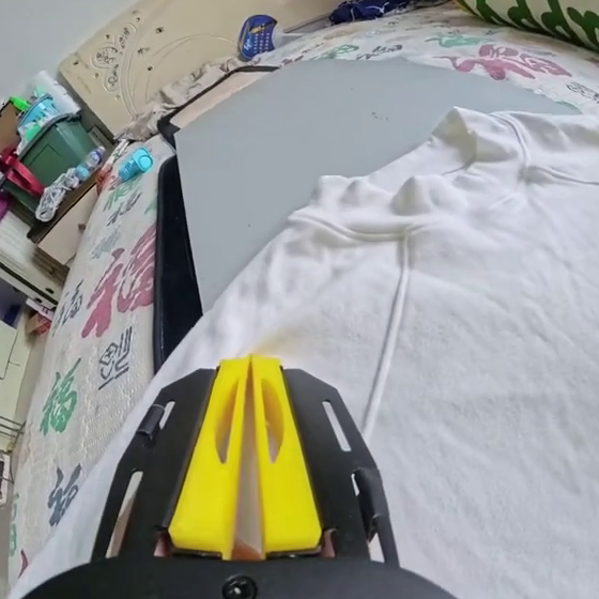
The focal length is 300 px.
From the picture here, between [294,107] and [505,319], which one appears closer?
[505,319]

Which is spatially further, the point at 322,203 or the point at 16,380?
the point at 16,380

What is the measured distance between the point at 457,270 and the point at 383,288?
75 mm

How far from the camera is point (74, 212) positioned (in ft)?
5.762

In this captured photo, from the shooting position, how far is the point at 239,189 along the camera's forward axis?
0.560 metres

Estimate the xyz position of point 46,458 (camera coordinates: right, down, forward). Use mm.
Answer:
(-488, 293, 388)

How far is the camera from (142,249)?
65.5 centimetres

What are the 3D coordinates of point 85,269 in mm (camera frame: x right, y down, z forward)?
(-691, -128, 827)

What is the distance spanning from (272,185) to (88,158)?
2.220 m

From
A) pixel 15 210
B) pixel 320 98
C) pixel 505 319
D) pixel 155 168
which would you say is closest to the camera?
pixel 505 319

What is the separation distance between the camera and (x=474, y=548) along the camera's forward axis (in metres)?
0.137

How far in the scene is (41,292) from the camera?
2.276 metres

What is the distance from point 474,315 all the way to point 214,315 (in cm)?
28.7

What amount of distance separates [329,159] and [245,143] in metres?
0.338

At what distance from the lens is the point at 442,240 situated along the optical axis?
301 mm

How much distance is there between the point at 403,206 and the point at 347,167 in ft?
0.499

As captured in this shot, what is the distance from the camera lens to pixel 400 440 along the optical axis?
0.204 metres

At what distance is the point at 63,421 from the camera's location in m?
0.423

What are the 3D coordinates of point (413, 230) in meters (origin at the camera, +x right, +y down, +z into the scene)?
(0.126, -0.078, 0.323)

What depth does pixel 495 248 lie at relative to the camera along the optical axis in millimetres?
271

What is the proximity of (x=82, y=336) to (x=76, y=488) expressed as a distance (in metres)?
0.368

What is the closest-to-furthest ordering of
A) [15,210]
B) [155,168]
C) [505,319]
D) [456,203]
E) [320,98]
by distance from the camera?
[505,319]
[456,203]
[320,98]
[155,168]
[15,210]

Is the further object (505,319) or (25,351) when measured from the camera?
(25,351)
